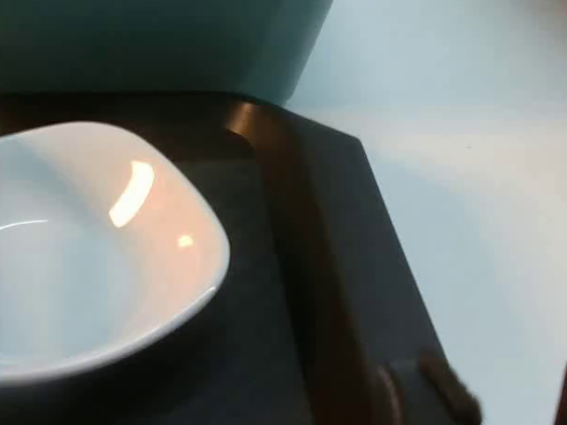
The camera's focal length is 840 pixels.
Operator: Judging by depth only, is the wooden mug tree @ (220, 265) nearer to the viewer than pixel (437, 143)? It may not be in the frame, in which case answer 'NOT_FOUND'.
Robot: NOT_FOUND
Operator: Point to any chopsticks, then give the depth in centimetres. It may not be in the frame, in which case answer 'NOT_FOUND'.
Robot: NOT_FOUND
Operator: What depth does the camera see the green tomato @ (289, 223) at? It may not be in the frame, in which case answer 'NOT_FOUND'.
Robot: NOT_FOUND
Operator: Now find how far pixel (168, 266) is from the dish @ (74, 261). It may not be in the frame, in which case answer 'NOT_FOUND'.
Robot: 4.2 centimeters
